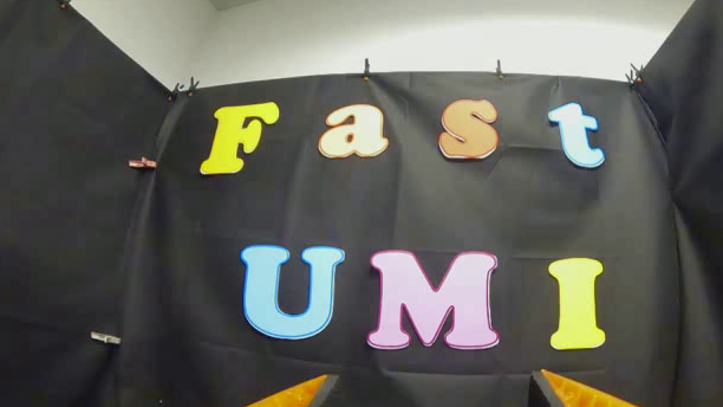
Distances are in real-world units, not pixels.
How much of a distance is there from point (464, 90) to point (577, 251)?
75.5cm

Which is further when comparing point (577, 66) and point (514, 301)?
point (577, 66)

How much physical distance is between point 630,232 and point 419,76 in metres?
0.97

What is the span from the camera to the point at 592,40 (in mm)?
1431

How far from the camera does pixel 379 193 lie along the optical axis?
1178 millimetres

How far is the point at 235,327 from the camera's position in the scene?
105.3cm

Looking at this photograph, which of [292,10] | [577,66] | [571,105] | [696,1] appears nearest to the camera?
[696,1]

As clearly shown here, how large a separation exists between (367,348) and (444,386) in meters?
0.23

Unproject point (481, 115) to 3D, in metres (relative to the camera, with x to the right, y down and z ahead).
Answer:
(0.399, -0.350, 1.244)

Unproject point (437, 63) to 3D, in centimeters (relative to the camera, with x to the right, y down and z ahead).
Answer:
(30.3, -69.1, 153.3)

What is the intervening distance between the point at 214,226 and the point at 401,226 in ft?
2.01

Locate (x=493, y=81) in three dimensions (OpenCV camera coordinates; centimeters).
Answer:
(46.9, -52.7, 130.5)

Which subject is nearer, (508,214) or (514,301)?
(514,301)

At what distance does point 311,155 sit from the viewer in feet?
4.21

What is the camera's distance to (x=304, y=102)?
1405 mm

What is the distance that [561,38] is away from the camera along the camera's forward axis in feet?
4.83

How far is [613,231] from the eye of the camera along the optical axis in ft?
3.18

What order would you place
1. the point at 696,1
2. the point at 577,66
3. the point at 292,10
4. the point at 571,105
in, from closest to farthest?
the point at 696,1, the point at 571,105, the point at 577,66, the point at 292,10

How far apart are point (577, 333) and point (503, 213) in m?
0.46

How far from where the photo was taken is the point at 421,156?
1.21 metres

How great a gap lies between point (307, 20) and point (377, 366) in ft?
6.44

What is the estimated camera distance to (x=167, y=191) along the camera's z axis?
1309 millimetres

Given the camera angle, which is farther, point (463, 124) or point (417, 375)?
point (463, 124)
